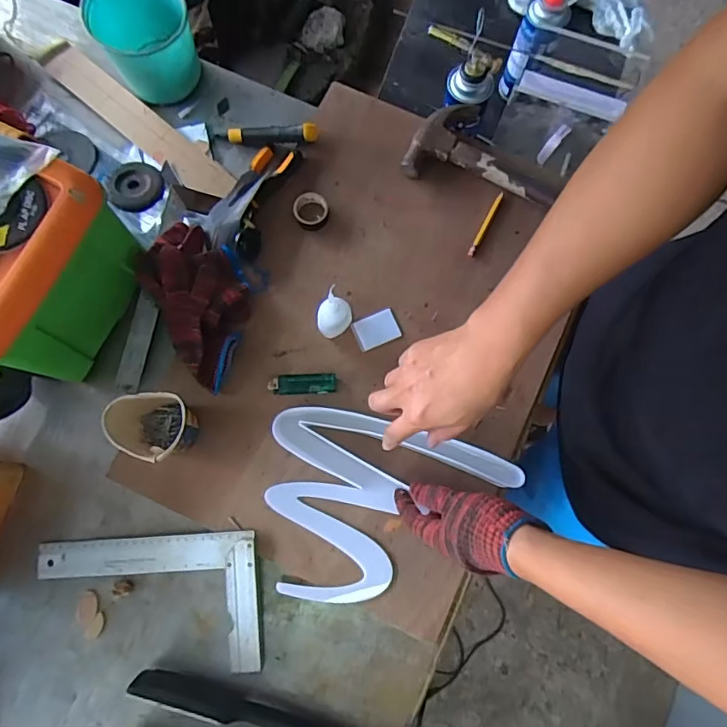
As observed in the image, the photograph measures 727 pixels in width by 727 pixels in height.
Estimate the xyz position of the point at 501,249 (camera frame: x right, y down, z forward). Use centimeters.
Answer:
(17.9, -14.8, 66.0)

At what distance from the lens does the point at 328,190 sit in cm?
67.1

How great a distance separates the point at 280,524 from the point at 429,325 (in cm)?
29.8

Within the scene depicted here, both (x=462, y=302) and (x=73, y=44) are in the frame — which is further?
(x=73, y=44)

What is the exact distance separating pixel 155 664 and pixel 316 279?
0.483 meters

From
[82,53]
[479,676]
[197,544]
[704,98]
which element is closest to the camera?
[704,98]

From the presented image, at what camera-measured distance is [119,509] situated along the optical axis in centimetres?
60.7

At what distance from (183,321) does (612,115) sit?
610mm

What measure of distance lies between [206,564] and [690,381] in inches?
19.99

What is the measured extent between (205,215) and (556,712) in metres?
1.327

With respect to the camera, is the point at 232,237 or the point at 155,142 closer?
the point at 232,237

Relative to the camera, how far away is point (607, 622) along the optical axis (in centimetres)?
38.0

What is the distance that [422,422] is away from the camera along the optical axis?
46.9 centimetres

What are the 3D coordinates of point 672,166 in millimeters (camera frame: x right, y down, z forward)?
(199, -127, 328)

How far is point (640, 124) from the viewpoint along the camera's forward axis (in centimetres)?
33.3

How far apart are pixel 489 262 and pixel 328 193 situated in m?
0.229

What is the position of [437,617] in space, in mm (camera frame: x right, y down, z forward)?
(81, 276, 556)

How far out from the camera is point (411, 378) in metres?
0.471

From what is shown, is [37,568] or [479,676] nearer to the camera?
[37,568]

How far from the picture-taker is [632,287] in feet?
1.508

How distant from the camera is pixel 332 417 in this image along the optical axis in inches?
22.63

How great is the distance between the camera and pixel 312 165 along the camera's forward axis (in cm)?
68.0

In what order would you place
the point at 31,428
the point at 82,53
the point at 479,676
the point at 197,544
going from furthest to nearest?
the point at 479,676 → the point at 82,53 → the point at 31,428 → the point at 197,544
